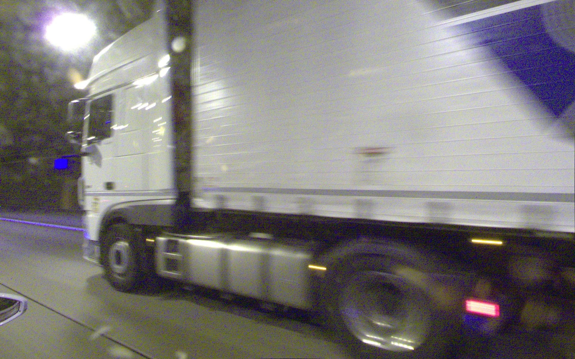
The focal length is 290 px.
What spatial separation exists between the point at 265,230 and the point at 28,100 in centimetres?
1404

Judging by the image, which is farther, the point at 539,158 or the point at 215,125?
the point at 215,125

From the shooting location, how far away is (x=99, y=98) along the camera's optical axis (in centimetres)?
407

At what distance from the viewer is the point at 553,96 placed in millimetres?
1785

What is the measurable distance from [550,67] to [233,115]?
3387 mm

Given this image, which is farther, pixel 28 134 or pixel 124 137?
pixel 28 134

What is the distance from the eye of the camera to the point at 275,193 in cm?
279

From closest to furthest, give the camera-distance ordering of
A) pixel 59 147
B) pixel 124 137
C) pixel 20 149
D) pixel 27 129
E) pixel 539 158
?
1. pixel 539 158
2. pixel 124 137
3. pixel 27 129
4. pixel 59 147
5. pixel 20 149

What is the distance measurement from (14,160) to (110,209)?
2730 cm

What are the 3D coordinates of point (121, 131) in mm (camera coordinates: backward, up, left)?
(-4396, 769, 2493)

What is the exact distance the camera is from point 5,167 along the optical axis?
25.4m

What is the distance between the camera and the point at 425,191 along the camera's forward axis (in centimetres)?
209

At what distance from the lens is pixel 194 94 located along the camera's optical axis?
3.54m

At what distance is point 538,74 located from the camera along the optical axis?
182cm

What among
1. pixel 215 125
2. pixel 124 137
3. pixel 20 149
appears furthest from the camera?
pixel 20 149

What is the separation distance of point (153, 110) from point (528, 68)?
3939 millimetres

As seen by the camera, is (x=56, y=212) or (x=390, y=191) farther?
(x=56, y=212)

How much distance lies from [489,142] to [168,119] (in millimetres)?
3420

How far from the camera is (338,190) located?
238cm

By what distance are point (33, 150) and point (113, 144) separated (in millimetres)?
23113

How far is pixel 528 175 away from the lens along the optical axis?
6.02 ft

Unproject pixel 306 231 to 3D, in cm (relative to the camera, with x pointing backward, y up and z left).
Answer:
(-450, -69, -29)

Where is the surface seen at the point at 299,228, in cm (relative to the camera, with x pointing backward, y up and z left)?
(-421, -59, -16)
